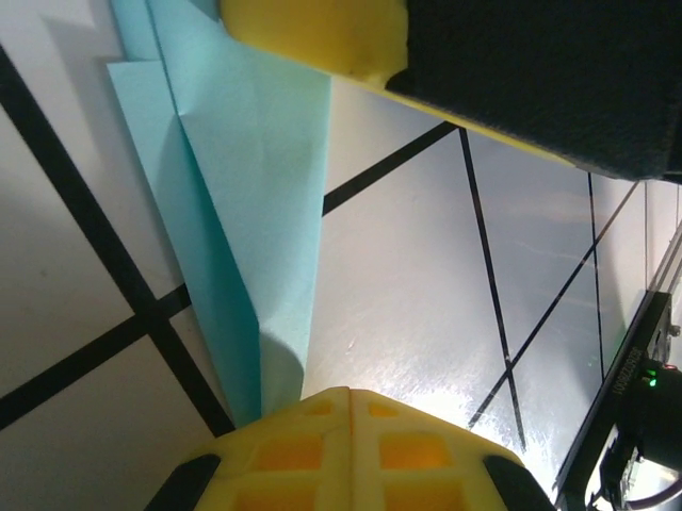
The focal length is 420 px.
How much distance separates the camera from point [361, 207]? 10.1cm from the camera.
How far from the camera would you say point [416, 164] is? It's 11.3cm away.
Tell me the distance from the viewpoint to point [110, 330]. Somewhere near 6.6cm.
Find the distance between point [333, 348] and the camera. 10.0cm from the camera.
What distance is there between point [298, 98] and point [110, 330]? Estimated: 5.5cm.
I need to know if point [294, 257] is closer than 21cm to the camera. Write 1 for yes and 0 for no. 1
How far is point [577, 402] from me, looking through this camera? Depth: 23.2cm.
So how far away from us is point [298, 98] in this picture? Somewhere near 8.5cm.
